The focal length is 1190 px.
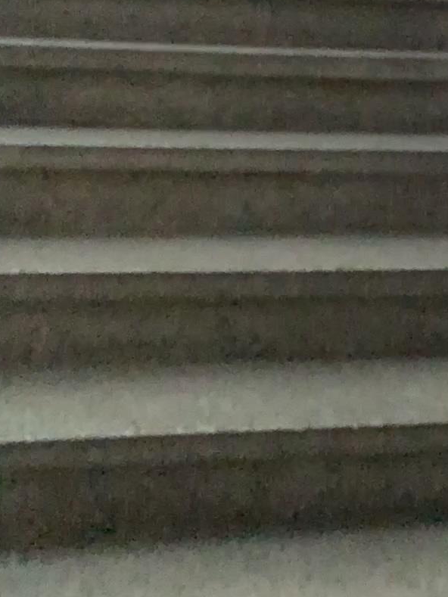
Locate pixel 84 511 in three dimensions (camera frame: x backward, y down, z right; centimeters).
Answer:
(-163, 29, -19)

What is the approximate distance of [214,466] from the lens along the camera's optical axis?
1633 millimetres

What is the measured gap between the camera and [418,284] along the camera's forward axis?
1925 millimetres

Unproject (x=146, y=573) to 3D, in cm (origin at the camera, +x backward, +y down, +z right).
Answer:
(-156, 36, -10)

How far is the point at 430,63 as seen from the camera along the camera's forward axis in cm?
250

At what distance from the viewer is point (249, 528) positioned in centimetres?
166

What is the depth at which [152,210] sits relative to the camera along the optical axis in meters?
2.15

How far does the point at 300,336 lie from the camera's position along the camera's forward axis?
1905 mm

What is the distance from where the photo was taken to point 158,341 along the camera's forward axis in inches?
74.2

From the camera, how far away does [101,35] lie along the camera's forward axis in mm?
2542

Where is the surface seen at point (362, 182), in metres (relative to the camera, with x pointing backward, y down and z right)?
(-2.17, -0.21, 0.25)

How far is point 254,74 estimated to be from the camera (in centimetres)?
244
